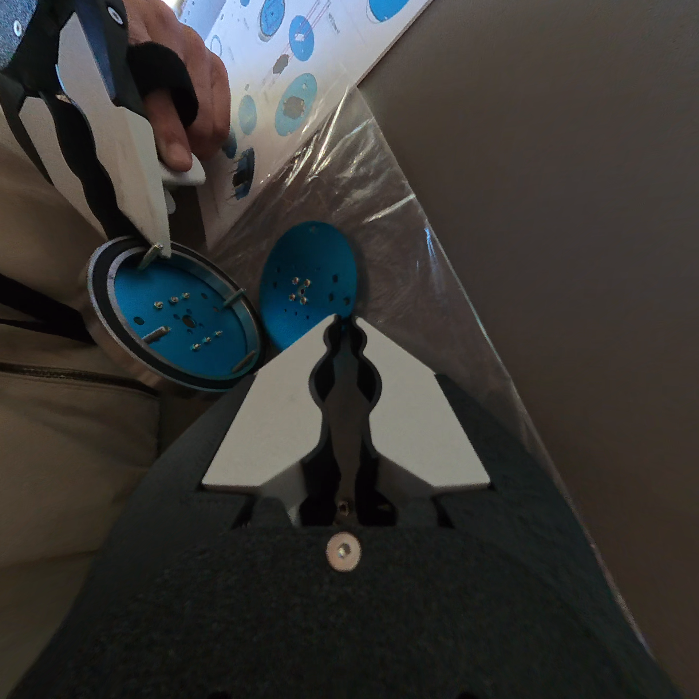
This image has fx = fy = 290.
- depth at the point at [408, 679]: 0.038 metres.
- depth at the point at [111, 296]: 0.122 metres.
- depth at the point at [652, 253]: 0.091 metres.
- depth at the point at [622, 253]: 0.095 metres.
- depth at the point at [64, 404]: 0.223 metres.
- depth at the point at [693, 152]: 0.088 metres.
